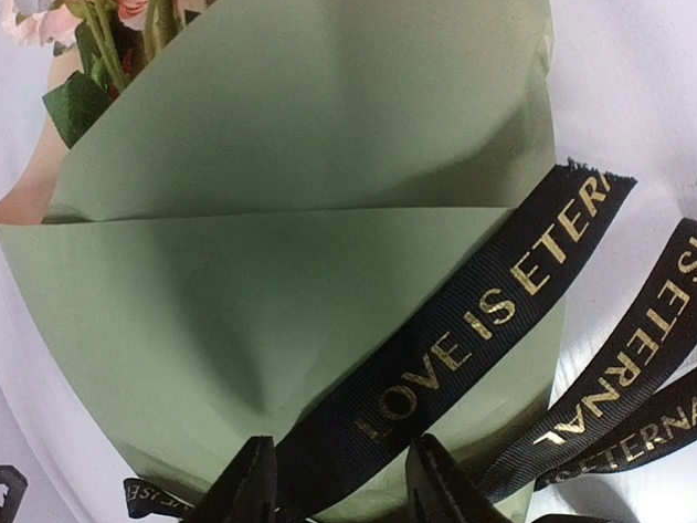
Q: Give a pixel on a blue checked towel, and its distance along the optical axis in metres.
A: Not in this picture.
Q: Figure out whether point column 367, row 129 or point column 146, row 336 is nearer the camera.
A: point column 367, row 129
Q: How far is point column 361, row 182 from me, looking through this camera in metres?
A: 0.086
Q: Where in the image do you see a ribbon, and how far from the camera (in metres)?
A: column 481, row 316, 0.083 metres
